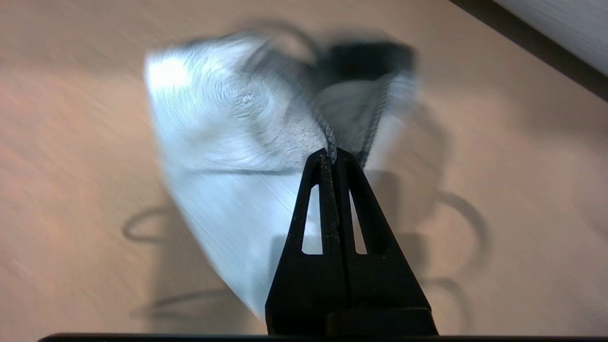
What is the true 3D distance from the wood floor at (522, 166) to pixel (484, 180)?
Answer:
25mm
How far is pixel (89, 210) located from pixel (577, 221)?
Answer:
361mm
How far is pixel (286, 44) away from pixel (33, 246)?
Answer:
271mm
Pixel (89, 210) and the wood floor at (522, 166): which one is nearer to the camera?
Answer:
the wood floor at (522, 166)
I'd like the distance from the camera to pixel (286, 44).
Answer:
198mm
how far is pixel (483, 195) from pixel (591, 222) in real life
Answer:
74mm
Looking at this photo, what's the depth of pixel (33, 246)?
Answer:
262mm
